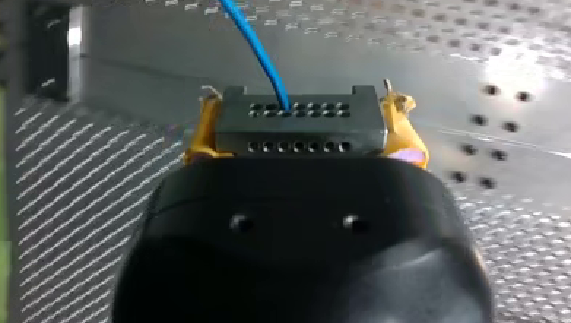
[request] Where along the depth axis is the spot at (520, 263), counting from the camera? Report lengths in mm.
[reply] 472 millimeters.
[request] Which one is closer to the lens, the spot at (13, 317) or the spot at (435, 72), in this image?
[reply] That's the spot at (435, 72).
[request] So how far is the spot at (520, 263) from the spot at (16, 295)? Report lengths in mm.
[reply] I get 614 millimeters.
